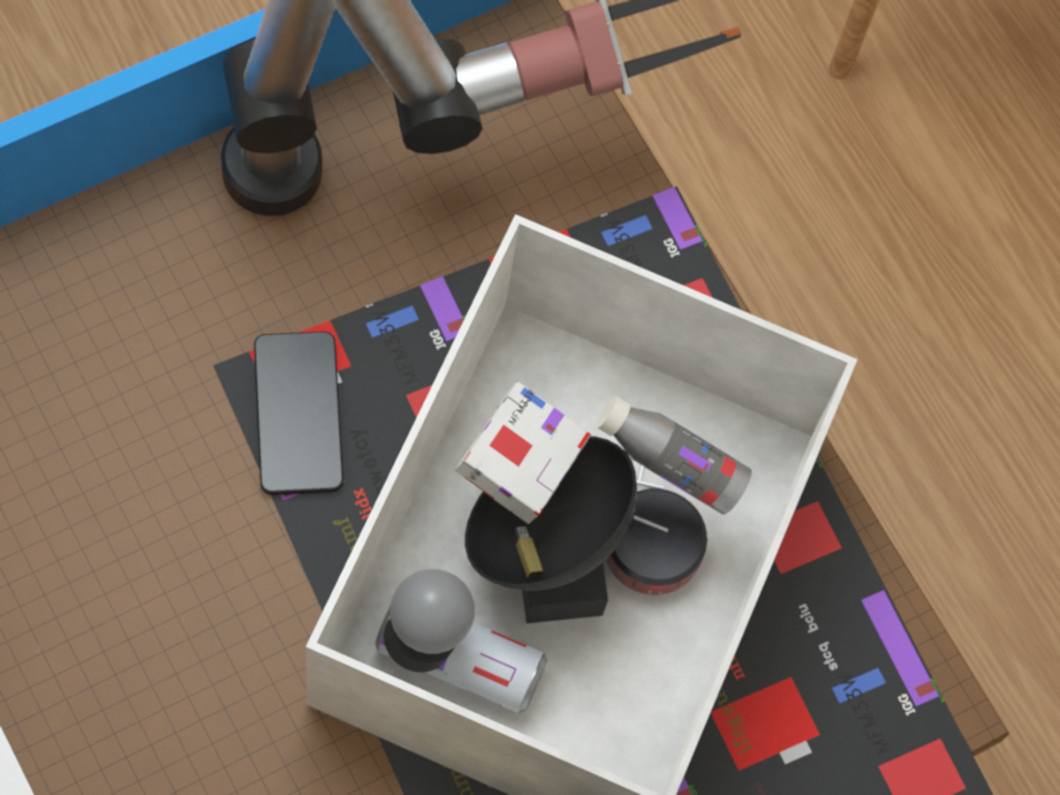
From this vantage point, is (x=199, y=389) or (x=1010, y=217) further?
(x=1010, y=217)

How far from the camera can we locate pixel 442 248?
232.7cm

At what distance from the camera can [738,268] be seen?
3.15 m

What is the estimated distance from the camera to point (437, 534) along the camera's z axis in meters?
2.23

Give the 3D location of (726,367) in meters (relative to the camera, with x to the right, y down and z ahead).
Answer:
(0.165, -0.026, 2.231)

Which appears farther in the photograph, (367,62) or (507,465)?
(367,62)

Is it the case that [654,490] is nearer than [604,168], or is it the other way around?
[654,490]

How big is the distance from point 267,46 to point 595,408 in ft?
1.41

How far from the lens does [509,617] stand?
2203 mm

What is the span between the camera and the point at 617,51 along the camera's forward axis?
7.251 ft

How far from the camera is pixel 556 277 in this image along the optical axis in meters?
2.21

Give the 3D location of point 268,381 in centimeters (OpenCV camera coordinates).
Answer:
(-22.2, -1.4, 225.8)

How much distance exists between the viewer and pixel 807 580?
2238 millimetres

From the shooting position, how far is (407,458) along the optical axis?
208.2cm

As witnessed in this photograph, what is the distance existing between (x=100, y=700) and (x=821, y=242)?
1.30 metres

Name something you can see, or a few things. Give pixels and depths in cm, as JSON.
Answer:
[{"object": "bottle", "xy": [677, 455], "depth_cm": 211.4}, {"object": "ball", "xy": [432, 610], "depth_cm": 205.3}]

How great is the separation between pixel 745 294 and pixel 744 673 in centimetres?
100.0

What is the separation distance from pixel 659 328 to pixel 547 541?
20.7cm
